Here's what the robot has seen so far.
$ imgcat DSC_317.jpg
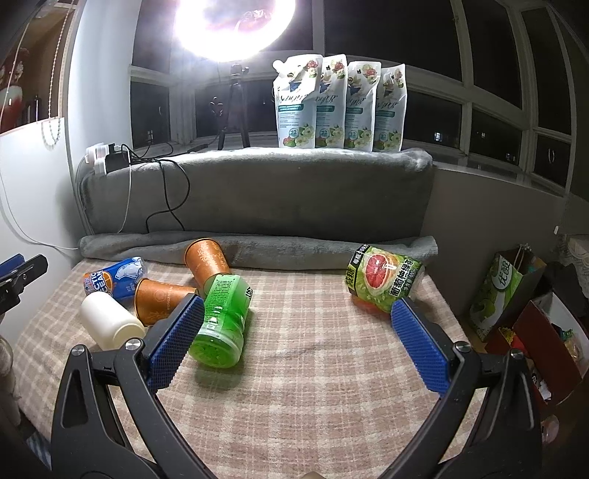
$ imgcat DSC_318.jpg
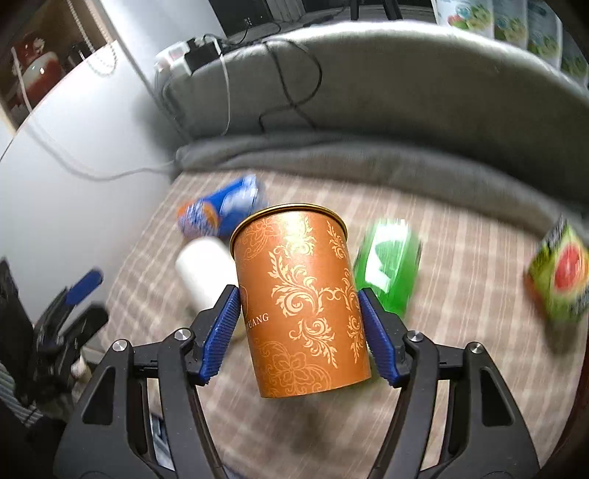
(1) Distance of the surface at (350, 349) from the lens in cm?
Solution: ~8.1cm
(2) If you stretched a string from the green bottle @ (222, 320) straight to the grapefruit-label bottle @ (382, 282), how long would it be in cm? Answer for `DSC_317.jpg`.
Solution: ~19.9cm
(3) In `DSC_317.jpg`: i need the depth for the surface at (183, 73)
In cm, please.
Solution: ~86.7cm
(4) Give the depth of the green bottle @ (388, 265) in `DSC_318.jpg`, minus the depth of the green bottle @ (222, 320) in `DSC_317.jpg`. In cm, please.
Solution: -5.0cm
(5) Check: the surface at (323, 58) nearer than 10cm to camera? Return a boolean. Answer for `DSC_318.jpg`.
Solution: false
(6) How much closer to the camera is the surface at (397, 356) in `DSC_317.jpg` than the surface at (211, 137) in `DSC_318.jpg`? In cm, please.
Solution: 20.1cm
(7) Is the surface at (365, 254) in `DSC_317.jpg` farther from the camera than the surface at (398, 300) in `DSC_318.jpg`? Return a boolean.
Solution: true
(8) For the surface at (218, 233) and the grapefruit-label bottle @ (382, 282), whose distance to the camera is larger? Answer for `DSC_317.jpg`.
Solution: the surface at (218, 233)
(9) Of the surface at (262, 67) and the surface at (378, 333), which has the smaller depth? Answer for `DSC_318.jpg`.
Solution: the surface at (378, 333)
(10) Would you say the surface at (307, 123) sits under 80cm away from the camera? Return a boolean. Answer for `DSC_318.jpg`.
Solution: true
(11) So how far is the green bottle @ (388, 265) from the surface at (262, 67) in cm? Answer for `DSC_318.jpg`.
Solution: ~29.1cm
